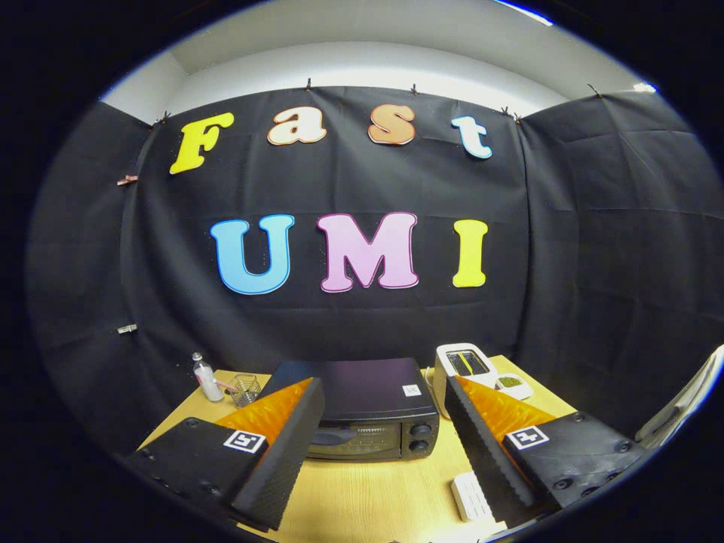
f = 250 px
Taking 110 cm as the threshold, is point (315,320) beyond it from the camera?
nope
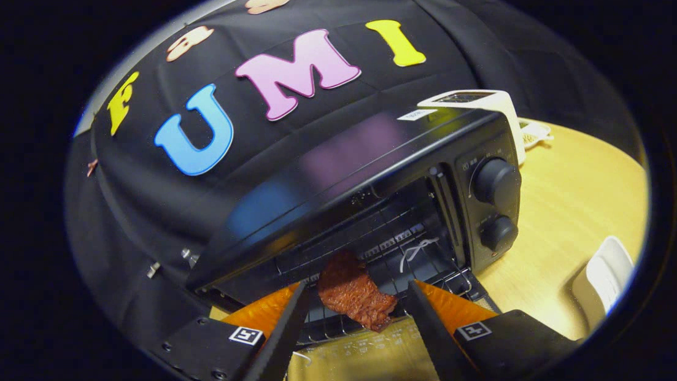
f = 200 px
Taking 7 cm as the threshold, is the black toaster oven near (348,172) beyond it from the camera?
yep
